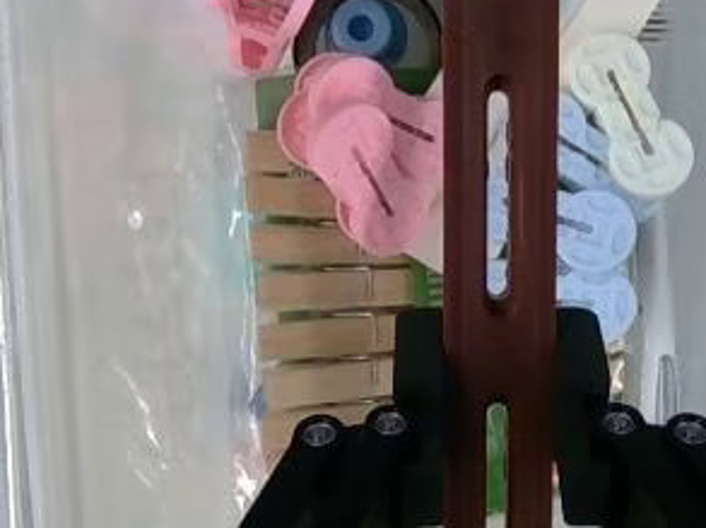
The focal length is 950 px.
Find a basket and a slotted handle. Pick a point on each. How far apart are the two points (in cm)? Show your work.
Basket: pixel (27, 264), depth ~ 20.5 cm
Slotted handle: pixel (504, 22), depth ~ 15.4 cm
Gap across the image ~ 10.8 cm
Depth gap = 20.5 - 15.4 = 5.1 cm
Total distance = sqrt(gap across the image**2 + depth gap**2) = sqrt(10.8**2 + 5.1**2) = 11.9 cm
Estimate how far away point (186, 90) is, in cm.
31.1
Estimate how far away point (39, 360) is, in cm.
21.0
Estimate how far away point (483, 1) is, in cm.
15.4
